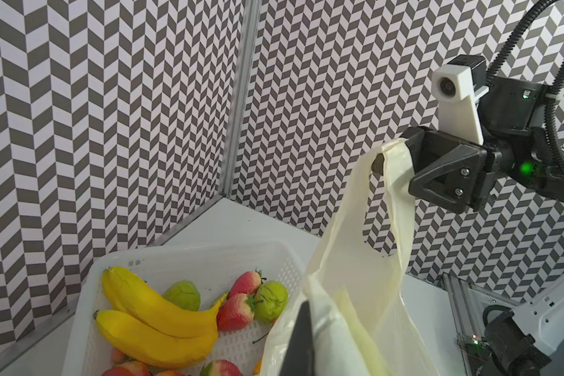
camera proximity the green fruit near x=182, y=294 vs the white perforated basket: green fruit
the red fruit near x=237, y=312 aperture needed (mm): 63
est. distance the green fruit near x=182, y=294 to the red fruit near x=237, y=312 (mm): 96
